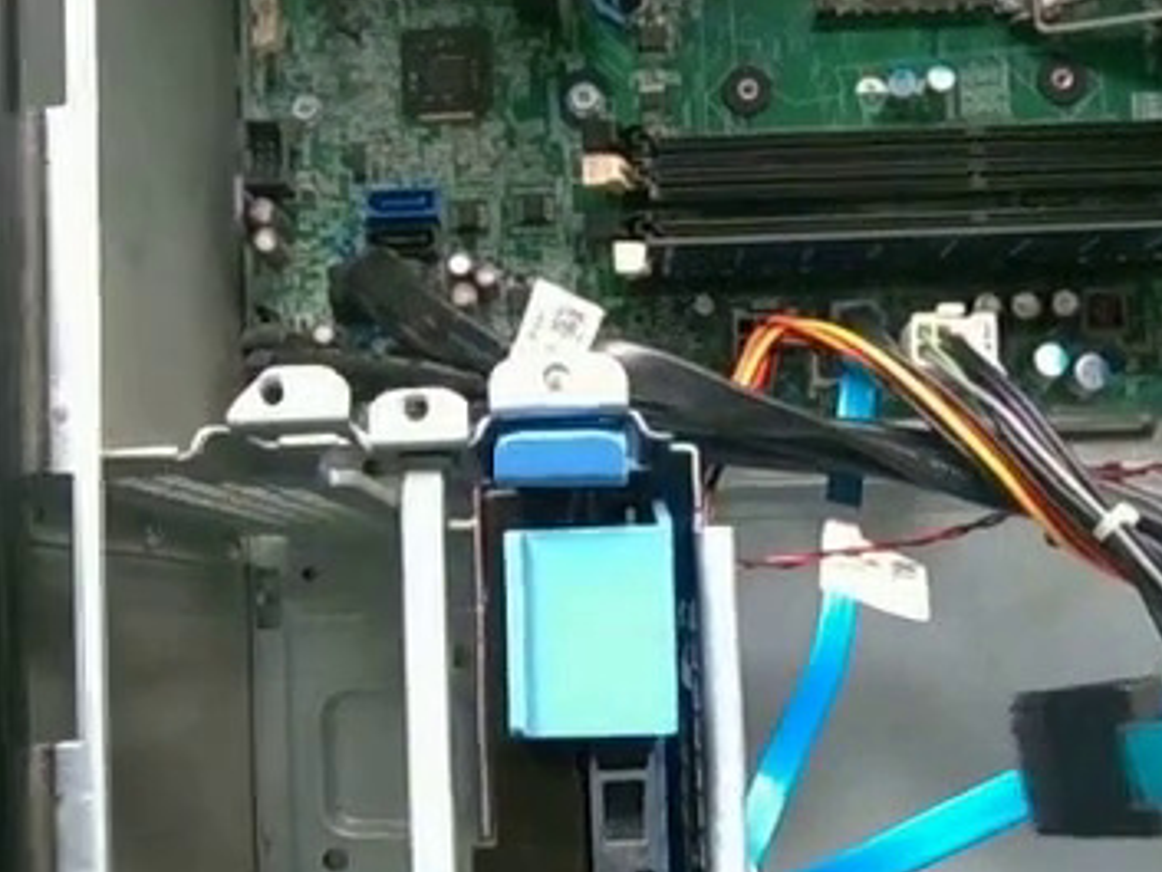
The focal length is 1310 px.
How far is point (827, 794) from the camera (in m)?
0.321
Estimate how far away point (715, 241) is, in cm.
27.7
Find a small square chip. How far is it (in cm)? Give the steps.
Location: (449, 70)
Opposite edges: (403, 74), (492, 74)
Apparent span = 492 - 403 = 89 px
Actual span ≈ 2.1 cm
Distance = focal length × actual span / apparent span = 1310 × 2.1 / 89 = 30.9 cm
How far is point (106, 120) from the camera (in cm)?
23.0
